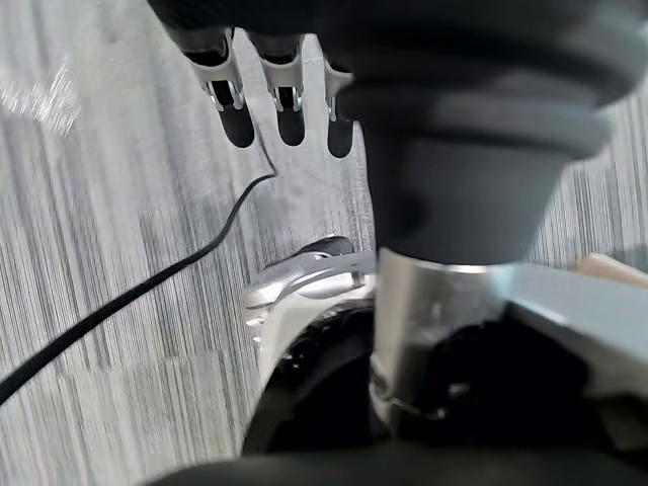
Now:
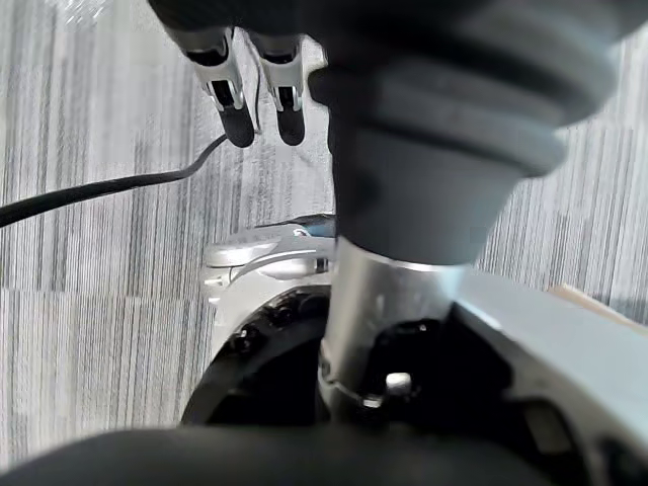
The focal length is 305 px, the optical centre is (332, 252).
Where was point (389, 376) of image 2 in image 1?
moved
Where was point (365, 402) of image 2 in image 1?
moved
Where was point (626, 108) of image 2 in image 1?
hidden
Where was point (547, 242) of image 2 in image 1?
[565, 206]
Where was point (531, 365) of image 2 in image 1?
on the gripper
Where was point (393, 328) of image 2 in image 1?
on the gripper
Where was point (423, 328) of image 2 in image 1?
on the gripper
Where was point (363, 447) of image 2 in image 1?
on the gripper
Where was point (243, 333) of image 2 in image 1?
on the gripper
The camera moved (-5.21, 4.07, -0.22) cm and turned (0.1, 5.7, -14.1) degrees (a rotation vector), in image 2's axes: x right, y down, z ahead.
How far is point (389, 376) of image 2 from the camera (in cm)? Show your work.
In image 1: it moved, so can't triangulate
Depth by eye: about 7.2 cm
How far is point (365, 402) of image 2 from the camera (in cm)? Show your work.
In image 1: it moved, so can't triangulate
Depth by eye: about 7.5 cm
